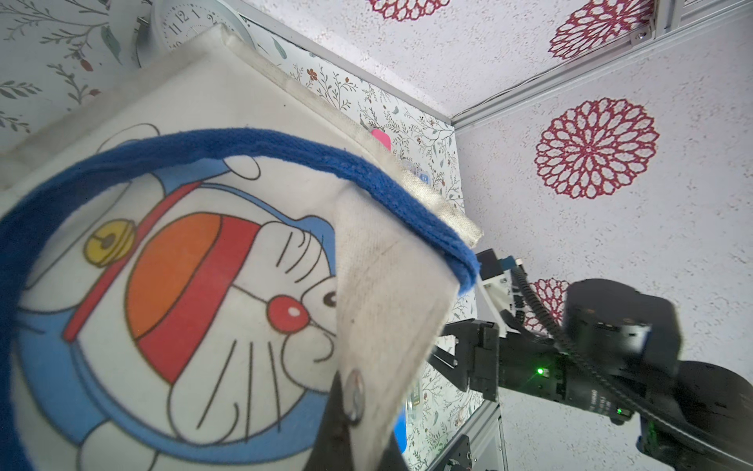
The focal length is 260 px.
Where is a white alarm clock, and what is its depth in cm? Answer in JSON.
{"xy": [179, 18], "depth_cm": 24.9}
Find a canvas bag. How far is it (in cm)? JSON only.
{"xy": [260, 308], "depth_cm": 12.6}
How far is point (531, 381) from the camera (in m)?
0.260
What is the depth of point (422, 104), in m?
0.671
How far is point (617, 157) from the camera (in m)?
0.572
